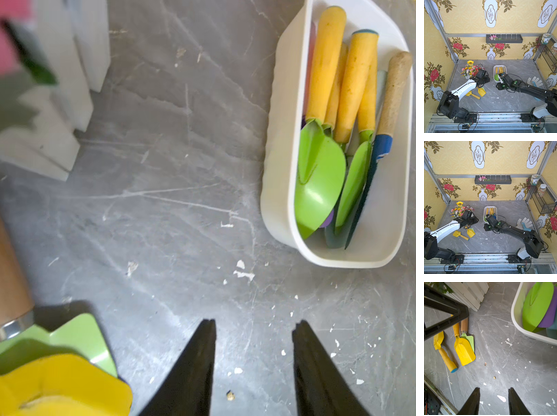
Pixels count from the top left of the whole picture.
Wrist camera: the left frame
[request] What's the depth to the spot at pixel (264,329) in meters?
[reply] Roughly 0.24 m
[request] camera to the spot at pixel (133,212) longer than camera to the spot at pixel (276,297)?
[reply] No
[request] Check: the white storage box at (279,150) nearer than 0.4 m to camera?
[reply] Yes
